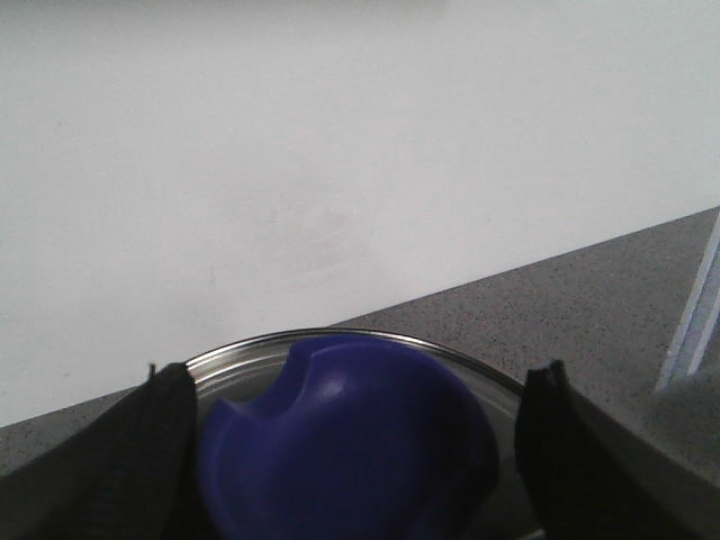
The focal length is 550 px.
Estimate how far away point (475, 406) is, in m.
0.124
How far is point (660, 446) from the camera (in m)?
0.361
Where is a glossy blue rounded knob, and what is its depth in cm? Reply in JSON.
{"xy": [368, 443], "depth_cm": 12.0}
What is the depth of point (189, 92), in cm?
32.5
